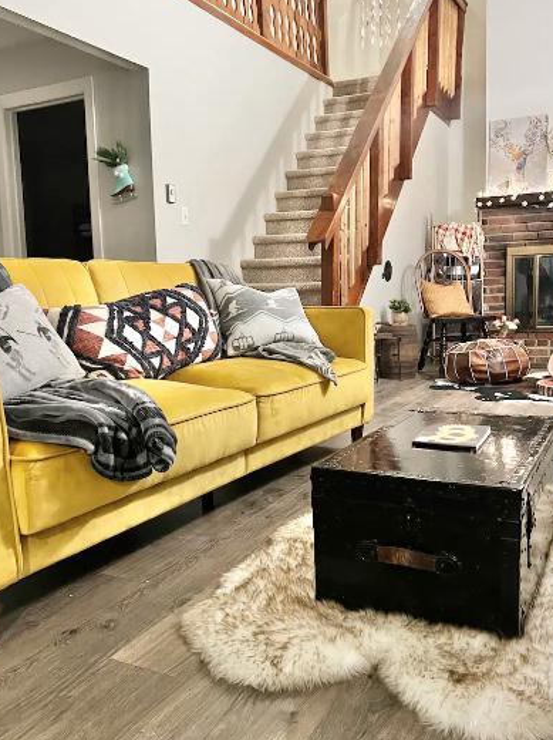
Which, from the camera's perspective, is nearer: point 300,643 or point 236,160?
point 300,643

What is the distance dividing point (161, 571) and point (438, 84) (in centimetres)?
537

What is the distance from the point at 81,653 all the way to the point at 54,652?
2.6 inches

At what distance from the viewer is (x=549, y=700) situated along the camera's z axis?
133cm

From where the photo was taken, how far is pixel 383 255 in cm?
576

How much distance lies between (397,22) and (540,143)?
1826mm

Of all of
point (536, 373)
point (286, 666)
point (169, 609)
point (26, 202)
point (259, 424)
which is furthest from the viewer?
point (26, 202)

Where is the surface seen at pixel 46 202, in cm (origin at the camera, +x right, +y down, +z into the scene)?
(-230, -166, 721)

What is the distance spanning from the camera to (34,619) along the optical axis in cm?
180

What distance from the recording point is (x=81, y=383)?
205cm

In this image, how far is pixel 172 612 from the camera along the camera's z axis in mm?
1810

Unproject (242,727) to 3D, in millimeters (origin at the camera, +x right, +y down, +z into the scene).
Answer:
(-63, 664, 1331)

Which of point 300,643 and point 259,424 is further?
point 259,424

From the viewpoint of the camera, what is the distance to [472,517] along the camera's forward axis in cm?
156

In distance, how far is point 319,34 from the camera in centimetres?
640

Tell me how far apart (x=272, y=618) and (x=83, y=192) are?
20.0ft

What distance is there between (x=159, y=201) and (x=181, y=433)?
2.60 meters

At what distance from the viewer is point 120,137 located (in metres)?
4.44

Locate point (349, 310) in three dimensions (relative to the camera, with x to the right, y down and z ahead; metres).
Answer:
(0.34, -0.28, 3.43)

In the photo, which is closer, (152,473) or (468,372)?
(152,473)

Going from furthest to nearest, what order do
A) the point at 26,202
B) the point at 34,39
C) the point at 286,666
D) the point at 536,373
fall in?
the point at 26,202, the point at 536,373, the point at 34,39, the point at 286,666

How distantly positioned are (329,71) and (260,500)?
5.19 m

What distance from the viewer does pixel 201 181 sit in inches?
188
